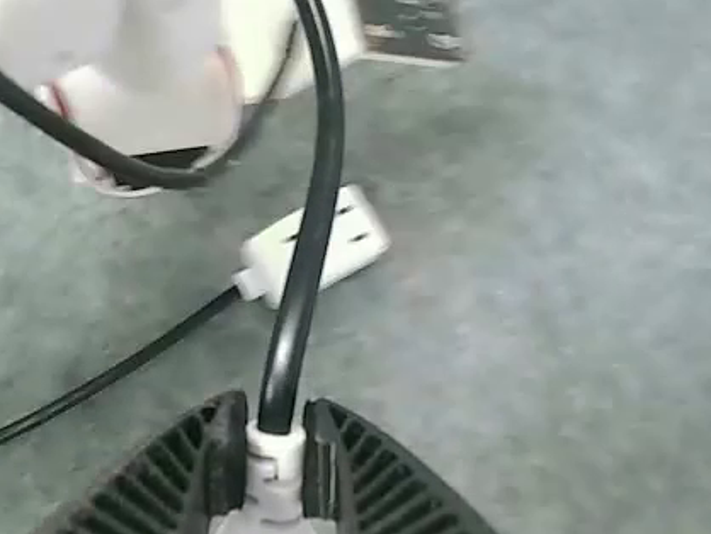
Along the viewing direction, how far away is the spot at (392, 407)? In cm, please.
30.3 cm.
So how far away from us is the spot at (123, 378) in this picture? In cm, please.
28.9 cm.
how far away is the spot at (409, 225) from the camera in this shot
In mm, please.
320 mm.
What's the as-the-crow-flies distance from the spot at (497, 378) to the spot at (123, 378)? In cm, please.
14.8 cm.
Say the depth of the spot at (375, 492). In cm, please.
10.5 cm.
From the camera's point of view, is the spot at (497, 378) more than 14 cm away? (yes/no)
Yes.
